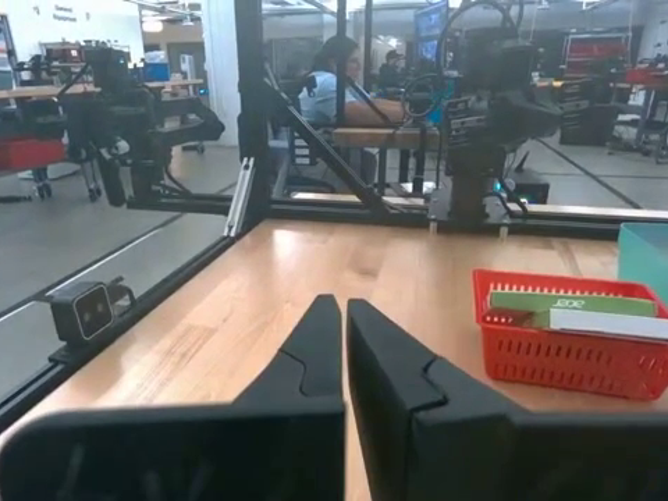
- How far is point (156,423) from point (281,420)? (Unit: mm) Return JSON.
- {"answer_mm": 10}
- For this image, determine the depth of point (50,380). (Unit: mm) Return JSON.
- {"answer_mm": 366}
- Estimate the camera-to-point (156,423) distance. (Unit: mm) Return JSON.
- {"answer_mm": 34}
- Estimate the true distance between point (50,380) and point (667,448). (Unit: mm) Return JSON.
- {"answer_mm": 431}
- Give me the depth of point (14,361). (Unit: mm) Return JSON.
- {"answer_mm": 1621}
